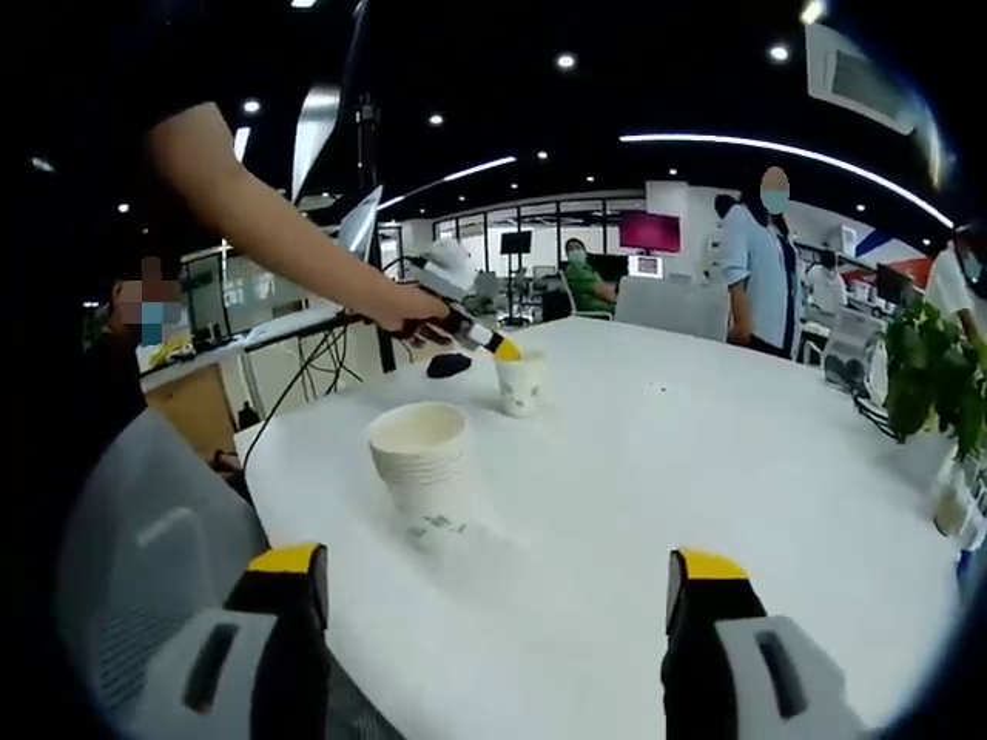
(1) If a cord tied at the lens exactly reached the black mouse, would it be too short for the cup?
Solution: No
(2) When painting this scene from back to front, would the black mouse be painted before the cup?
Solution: Yes
